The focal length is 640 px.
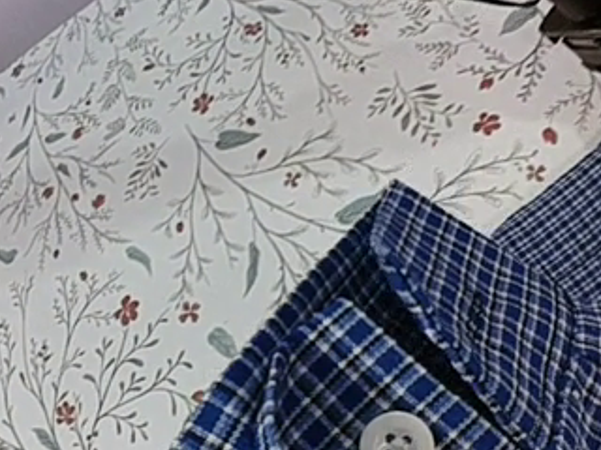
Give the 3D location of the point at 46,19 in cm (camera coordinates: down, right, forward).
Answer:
(-22.4, -27.9, 63.9)

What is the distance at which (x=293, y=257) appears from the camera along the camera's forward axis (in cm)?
36.9

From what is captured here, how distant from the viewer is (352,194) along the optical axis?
1.239ft

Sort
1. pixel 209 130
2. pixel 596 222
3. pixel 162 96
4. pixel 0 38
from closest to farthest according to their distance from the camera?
pixel 596 222
pixel 209 130
pixel 162 96
pixel 0 38

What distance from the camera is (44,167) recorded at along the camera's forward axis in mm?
491

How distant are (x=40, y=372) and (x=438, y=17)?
14.25 inches

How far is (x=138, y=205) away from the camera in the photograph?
43.3cm

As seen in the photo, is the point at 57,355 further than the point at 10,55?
No

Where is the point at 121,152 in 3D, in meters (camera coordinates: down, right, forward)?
(-0.054, -0.134, 0.466)

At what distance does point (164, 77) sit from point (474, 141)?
0.254 metres

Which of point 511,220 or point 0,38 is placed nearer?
point 511,220

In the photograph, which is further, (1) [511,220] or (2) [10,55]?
(2) [10,55]

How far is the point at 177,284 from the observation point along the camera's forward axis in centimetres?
38.8

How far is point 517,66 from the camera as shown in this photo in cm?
37.9

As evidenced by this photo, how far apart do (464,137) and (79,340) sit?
0.272 m

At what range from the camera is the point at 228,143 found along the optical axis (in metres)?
0.432

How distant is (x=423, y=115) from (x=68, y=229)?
262mm

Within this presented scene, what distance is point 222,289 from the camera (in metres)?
0.377

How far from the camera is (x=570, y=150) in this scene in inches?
13.37

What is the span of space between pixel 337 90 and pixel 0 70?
43.8 cm

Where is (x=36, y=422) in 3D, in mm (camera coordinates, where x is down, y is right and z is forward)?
(129, -167, 373)

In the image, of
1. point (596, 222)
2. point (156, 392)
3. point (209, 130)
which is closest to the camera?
point (596, 222)

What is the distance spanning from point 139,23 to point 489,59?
316 mm
